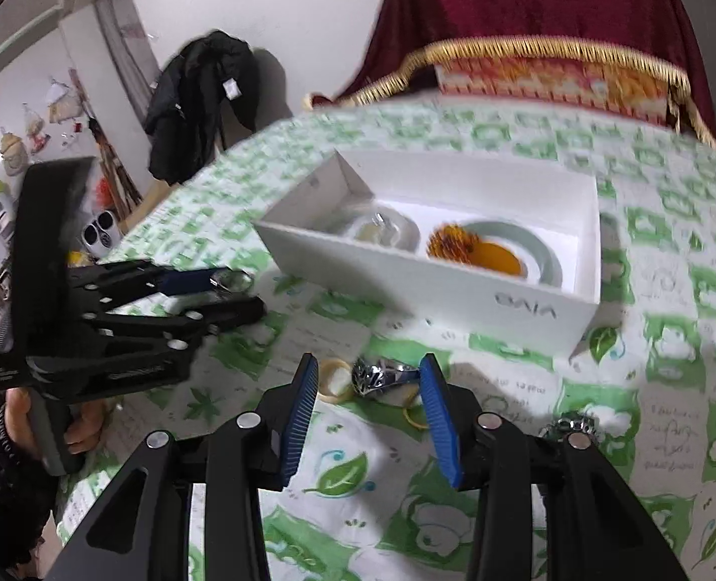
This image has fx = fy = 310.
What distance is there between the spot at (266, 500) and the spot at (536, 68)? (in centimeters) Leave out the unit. 56.7
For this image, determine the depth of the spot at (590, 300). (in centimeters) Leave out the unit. 8.7
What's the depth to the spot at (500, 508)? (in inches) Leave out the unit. 1.8
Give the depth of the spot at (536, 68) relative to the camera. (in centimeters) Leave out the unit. 31.5
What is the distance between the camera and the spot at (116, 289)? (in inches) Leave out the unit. 6.0
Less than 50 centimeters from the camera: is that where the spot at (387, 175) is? Yes.
